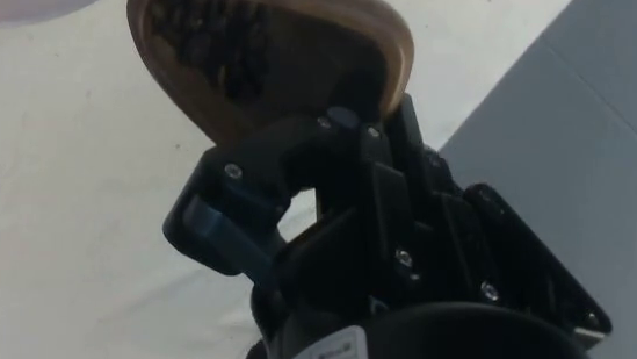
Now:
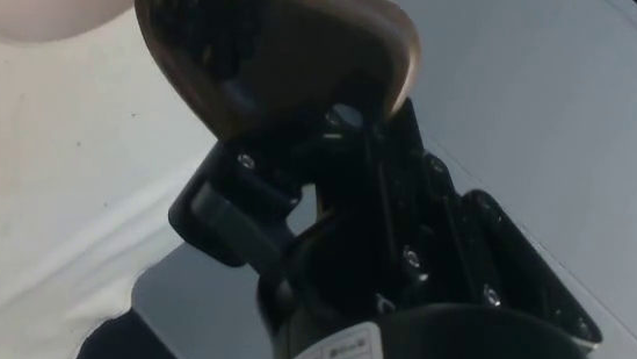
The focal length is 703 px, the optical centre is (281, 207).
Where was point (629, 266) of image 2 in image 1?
out of view
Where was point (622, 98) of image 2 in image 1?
out of view
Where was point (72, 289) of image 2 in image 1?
[218, 296]
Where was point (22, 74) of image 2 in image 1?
[85, 72]
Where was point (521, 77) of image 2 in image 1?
out of view
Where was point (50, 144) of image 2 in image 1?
[144, 146]
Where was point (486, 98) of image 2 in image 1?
out of view
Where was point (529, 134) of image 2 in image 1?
out of view
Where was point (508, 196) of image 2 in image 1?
out of view
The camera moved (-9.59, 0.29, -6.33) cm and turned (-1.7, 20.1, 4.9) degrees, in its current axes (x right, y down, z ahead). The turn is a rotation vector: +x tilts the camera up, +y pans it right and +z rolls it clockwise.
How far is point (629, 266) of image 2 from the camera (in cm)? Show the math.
Match in image 1: out of view, so can't triangulate
Depth ≈ 123.3 cm
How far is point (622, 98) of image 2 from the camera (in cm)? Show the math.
Match in image 1: out of view, so can't triangulate
Depth ≈ 118.6 cm
